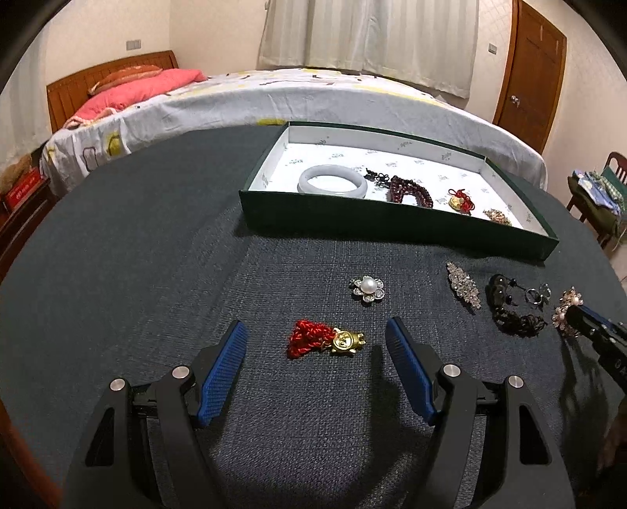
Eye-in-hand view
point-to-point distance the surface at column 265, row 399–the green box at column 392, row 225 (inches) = 5.7
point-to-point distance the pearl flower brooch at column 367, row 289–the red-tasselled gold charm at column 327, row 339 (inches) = 1.7
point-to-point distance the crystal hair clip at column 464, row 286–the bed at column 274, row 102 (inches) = 21.7
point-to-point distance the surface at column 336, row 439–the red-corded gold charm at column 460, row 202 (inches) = 10.1
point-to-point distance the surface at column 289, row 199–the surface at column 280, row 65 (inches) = 74.9
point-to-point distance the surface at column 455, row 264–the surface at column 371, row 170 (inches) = 5.8
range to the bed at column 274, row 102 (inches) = 18.6
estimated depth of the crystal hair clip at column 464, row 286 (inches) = 6.0
